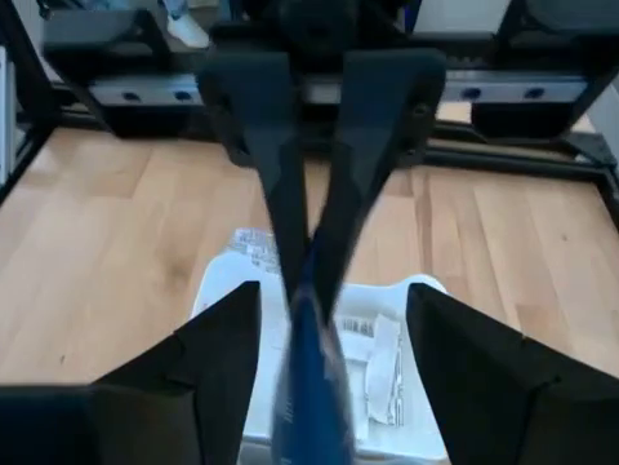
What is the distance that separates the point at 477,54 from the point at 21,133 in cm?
56.7

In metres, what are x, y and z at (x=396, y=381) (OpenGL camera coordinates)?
(0.075, -0.128, -0.361)

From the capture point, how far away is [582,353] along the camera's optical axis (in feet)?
1.32

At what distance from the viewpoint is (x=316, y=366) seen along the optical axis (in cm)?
10.8

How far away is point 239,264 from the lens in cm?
34.6

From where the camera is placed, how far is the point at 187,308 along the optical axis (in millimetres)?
400

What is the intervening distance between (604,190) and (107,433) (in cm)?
62.9

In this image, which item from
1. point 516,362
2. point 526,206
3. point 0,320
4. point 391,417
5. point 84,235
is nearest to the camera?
point 516,362

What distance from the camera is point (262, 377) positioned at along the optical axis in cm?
35.9

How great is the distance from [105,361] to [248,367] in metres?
0.33

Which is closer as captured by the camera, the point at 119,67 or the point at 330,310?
the point at 330,310

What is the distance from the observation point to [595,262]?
46.8cm

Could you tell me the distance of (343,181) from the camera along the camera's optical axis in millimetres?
120

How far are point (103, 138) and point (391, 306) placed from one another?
0.42 m

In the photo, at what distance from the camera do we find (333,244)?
0.387 feet

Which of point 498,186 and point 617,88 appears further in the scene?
point 617,88

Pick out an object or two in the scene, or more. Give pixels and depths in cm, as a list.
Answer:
- blue sachet [308,368]: 10.8 cm

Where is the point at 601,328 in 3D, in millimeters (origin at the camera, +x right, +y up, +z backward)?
(289, -95, -418)
